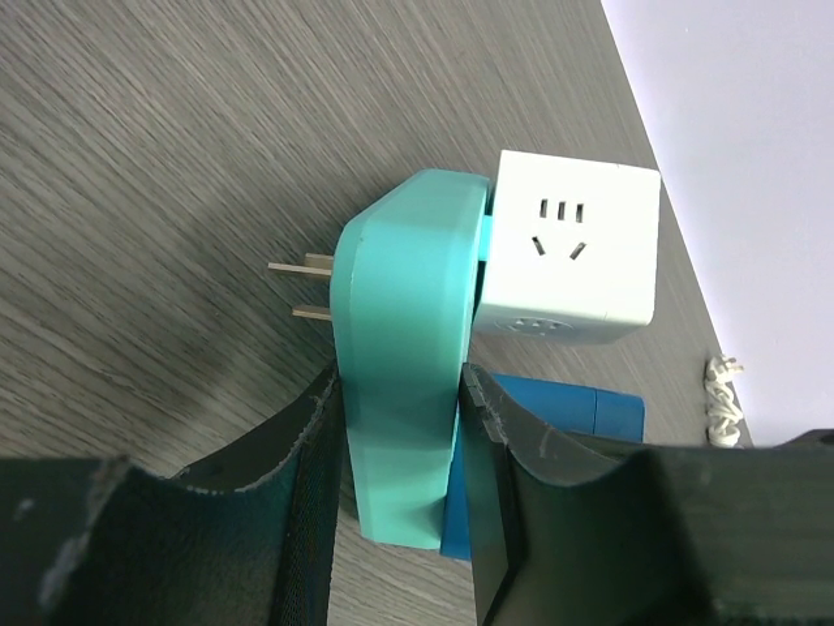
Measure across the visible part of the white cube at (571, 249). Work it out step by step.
True span ≈ 5.7 cm
Edge pixels: (490, 239), (656, 260)
Span in the image = √((656 - 490)² + (260 - 239)²) = 167 px
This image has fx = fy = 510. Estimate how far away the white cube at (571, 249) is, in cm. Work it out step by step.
Distance = focal length × true span / span in the image = 510 × 5.7 / 167 = 17.4 cm
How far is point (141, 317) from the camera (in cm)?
14.5
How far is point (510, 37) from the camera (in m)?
0.303
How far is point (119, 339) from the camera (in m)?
0.141
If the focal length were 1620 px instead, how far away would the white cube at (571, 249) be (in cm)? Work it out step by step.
Distance = focal length × true span / span in the image = 1620 × 5.7 / 167 = 55.3 cm
